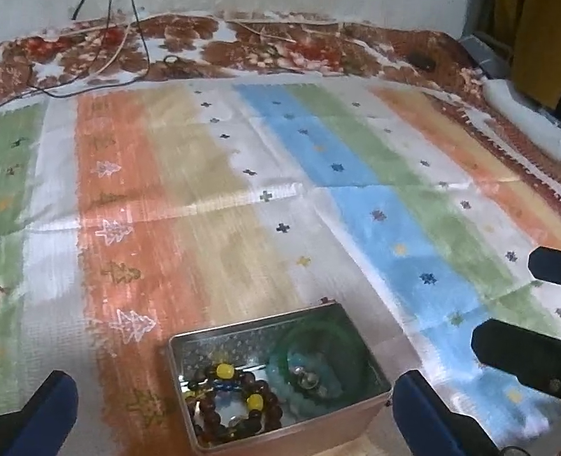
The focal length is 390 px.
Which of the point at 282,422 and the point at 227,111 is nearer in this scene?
the point at 282,422

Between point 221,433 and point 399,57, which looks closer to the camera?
point 221,433

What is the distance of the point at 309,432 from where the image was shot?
22.4 centimetres

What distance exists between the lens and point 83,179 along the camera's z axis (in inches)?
18.59

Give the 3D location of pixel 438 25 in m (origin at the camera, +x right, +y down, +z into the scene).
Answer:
(0.602, -0.759, 1.237)

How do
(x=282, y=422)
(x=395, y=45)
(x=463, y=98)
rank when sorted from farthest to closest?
1. (x=395, y=45)
2. (x=463, y=98)
3. (x=282, y=422)

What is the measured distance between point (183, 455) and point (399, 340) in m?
0.220

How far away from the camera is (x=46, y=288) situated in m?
0.329

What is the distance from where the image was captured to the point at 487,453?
2.68 inches

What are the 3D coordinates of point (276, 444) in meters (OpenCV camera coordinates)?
(0.000, 0.134, 0.218)

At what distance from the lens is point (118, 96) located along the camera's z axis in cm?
66.7

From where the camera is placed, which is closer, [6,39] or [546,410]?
[546,410]

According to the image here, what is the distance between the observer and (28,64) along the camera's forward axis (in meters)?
0.728

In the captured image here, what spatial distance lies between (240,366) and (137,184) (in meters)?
0.290

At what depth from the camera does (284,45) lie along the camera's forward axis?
3.167 feet

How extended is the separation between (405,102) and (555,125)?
1.634 feet

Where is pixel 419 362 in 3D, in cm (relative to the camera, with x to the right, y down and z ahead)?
(13.2, 12.0, 33.3)

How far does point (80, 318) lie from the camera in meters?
0.312

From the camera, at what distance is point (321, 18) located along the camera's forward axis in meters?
1.107

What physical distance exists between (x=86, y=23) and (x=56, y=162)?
0.630 metres

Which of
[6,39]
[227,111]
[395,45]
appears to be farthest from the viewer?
[395,45]

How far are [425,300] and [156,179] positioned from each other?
0.362 metres

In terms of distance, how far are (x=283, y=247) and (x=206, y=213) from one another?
0.334 ft
